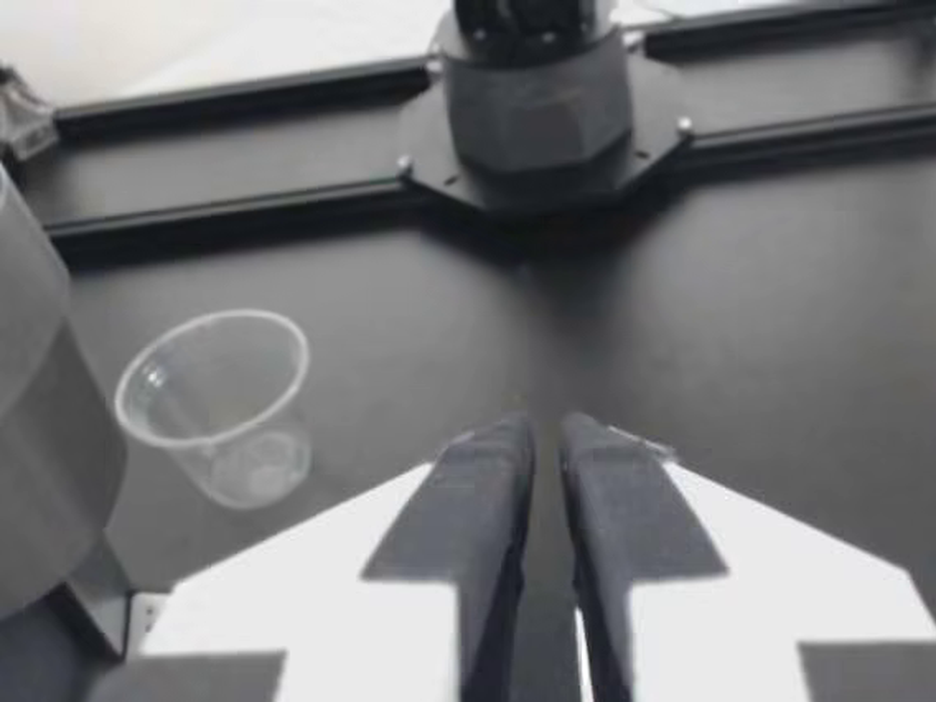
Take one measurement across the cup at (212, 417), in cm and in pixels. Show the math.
True span: about 9.5 cm
Edges: (211, 316), (214, 500)
Span in pixels = sqrt((214 - 211)^2 + (500 - 316)^2) = 184 px
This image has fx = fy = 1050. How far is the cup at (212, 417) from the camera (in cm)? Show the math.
Distance from the camera = focal length * true span / span in pixels = 1050 * 9.5 / 184 = 54.2 cm
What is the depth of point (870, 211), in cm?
63.6
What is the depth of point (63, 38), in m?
0.85
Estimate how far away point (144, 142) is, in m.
0.79
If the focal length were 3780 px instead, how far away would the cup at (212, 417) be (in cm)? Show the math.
Distance from the camera = focal length * true span / span in pixels = 3780 * 9.5 / 184 = 195.2 cm
